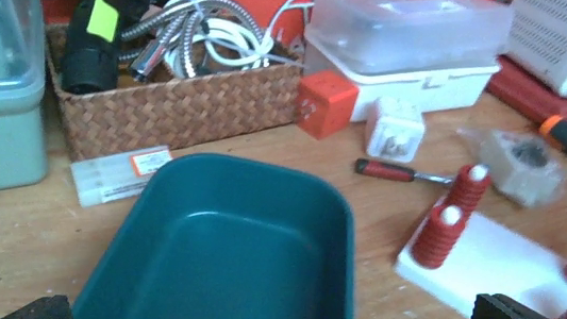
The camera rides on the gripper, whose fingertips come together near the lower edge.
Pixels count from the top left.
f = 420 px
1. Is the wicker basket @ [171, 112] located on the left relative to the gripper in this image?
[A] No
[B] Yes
[B]
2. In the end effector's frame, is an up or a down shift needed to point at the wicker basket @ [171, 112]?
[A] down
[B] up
[A]
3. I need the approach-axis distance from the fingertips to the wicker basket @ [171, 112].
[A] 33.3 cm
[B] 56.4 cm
[A]
